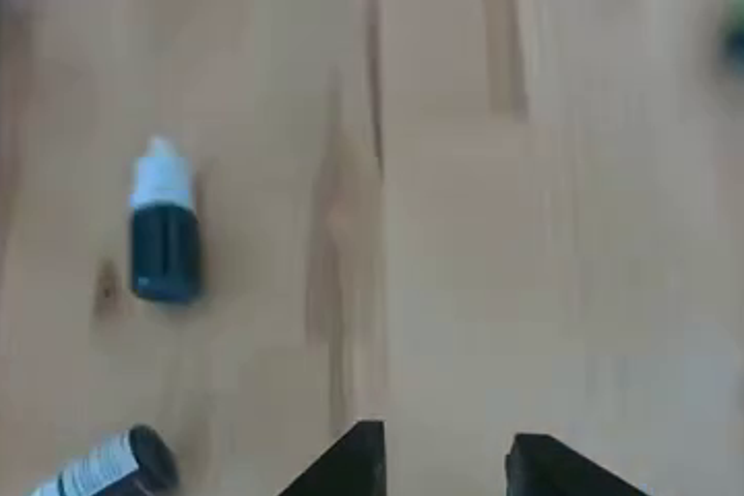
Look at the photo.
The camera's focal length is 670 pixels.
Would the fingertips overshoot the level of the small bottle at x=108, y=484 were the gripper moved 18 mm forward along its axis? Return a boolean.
False
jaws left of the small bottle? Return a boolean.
False
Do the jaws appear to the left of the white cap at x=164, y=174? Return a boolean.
False
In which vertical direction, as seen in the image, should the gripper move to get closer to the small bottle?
down
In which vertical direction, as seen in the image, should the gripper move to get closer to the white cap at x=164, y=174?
up
